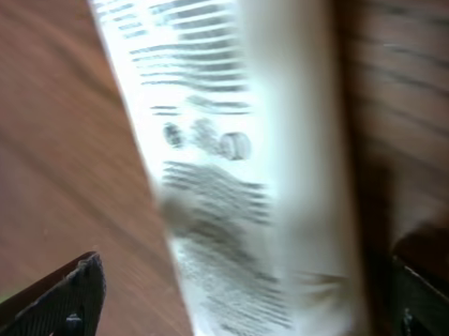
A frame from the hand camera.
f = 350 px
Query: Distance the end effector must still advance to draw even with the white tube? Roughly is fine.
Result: ~9 millimeters.
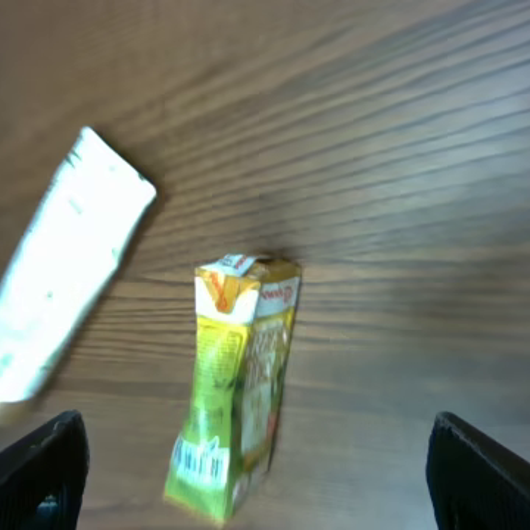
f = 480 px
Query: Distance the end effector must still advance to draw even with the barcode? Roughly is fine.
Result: ~96 millimeters.
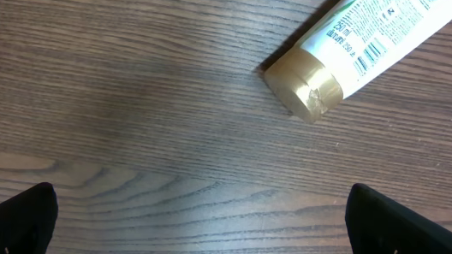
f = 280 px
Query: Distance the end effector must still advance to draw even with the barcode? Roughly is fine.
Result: ~97 millimeters.
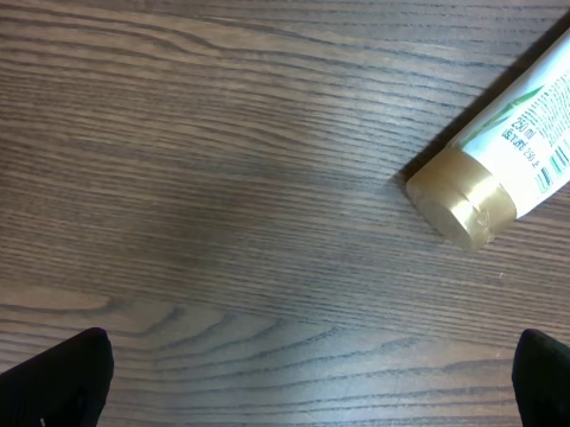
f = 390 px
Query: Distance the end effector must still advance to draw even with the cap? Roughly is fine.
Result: ~86 millimeters.
